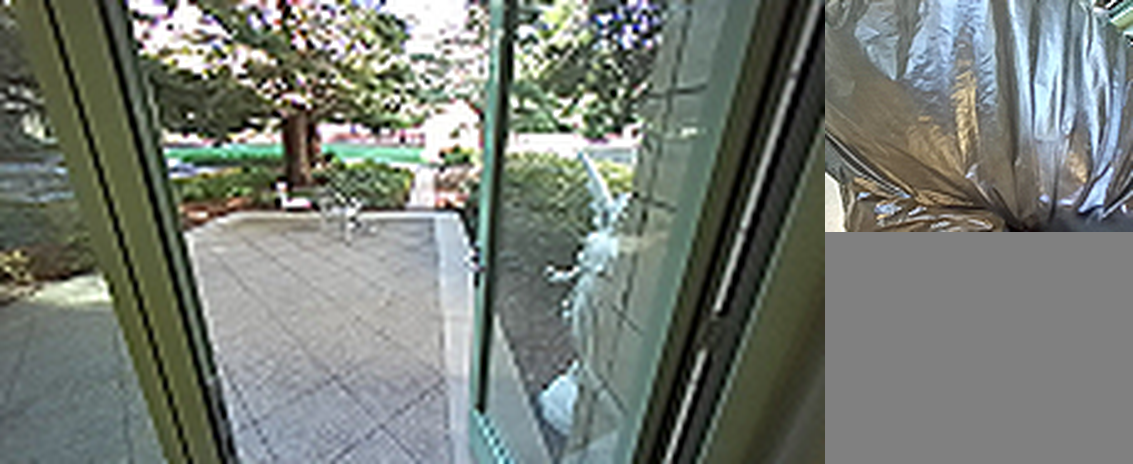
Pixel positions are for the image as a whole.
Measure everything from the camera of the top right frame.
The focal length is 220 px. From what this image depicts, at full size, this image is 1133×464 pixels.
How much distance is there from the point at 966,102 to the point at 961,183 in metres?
0.049

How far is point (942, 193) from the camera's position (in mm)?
142

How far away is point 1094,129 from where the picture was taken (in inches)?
5.07

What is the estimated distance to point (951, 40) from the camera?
13.7 cm

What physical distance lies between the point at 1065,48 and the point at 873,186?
15.9 cm

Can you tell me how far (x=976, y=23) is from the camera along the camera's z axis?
136mm

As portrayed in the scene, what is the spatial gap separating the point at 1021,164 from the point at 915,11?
11.4cm

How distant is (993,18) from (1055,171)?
9.7cm

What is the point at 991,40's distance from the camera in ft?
0.440

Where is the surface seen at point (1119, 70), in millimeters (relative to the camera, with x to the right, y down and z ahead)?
(91, -29, 140)

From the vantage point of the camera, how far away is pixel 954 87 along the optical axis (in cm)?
13.4

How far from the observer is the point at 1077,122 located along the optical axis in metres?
0.128

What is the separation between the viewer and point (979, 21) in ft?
0.445

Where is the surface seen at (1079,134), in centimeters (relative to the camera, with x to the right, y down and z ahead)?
(5.9, 1.1, 12.7)

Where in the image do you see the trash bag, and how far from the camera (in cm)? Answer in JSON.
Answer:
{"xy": [966, 117], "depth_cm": 13.4}
